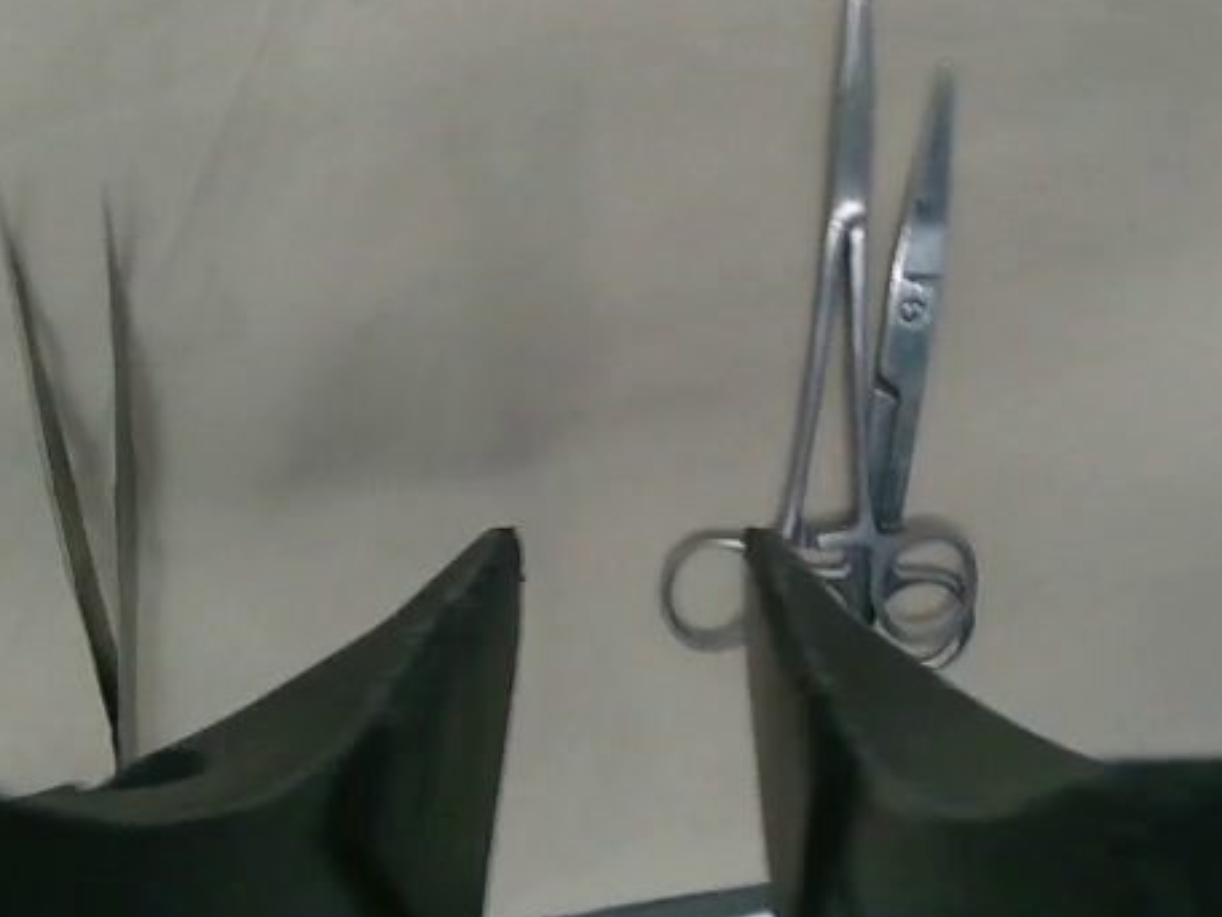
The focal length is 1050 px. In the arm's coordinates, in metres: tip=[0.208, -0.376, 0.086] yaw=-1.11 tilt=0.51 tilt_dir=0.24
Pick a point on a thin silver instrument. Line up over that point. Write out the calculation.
Thin silver instrument: at (113, 650)
Spot straight below the gripper: (607, 386)
Offset right in the image ≈ -0.105 m
Offset up in the image ≈ -0.055 m
Image right, in the arm's axes = (cos(yaw), sin(yaw)) = (cos(-1.11), sin(-1.11)) = (0.445, -0.896)
Image up, in the arm's axes = (-sin(yaw), cos(yaw)) = (0.896, 0.445)
Move = offset right · image right + offset up · image up = -0.105 · (0.445, -0.896) + (-0.055) · (0.896, 0.445) = (-0.096, 0.070) m
Target = tip + move = (0.208, -0.376) + (-0.096, 0.070) = (0.112, -0.306) m
Length of the move = √((-0.096)² + 0.070²) = 0.119 m
Lined up before the move (within 0.02 m)? 0.119 ≥ 0.02, so no
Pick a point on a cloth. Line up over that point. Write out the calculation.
Cloth: at (427, 33)
Spot straight below the gripper: (607, 386)
Offset right in the image ≈ -0.031 m
Offset up in the image ≈ 0.068 m
Image right, in the arm's axes = (cos(yaw), sin(yaw)) = (cos(-1.11), sin(-1.11)) = (0.445, -0.896)
Image up, in the arm's axes = (-sin(yaw), cos(yaw)) = (0.896, 0.445)
Move = offset right · image right + offset up · image up = -0.031 · (0.445, -0.896) + 0.068 · (0.896, 0.445) = (0.047, 0.058) m
Target = tip + move = (0.208, -0.376) + (0.047, 0.058) = (0.255, -0.318) m
Length of the move = √(0.047² + 0.058²) = 0.075 m
Lined up before the move (within 0.02 m)? 0.075 ≥ 0.02, so no
